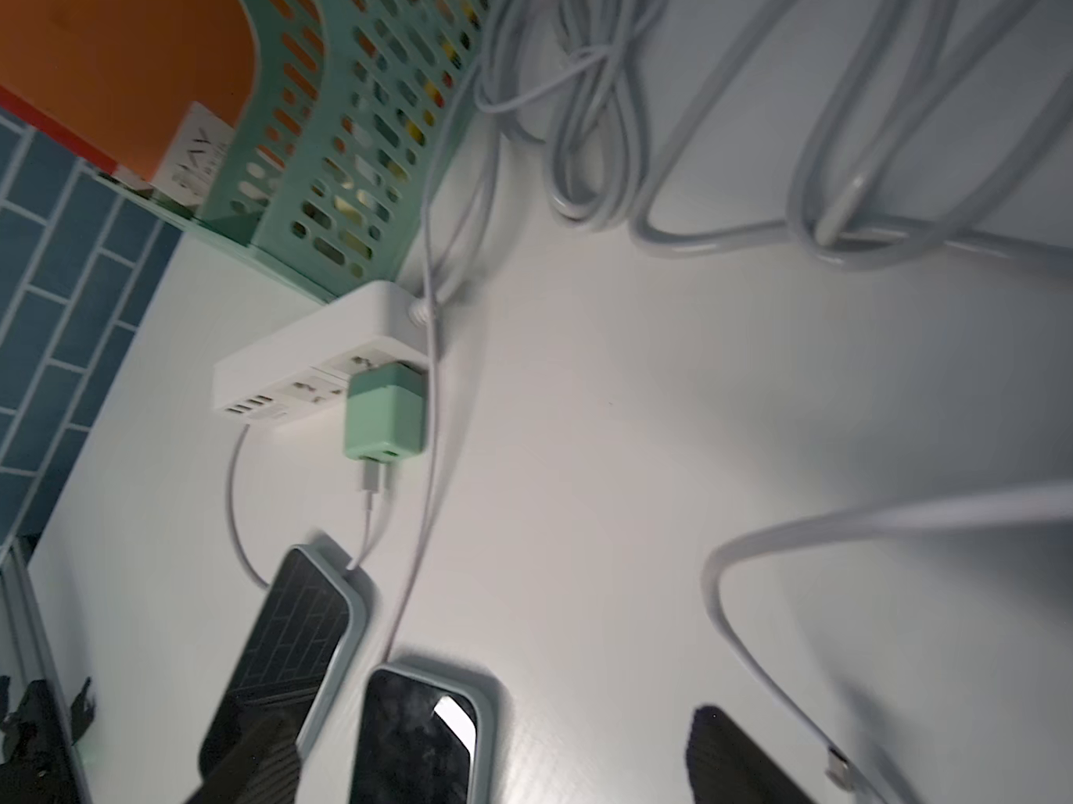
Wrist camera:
Not the length, the width: how wide is the green charger at <385, 391>?
0.04 meters.
0.026 meters wide hole, the power strip at <286, 376> pass or not
(yes/no)
No.
Let me know the depth of the green charger at <385, 391>.
0.28 meters.
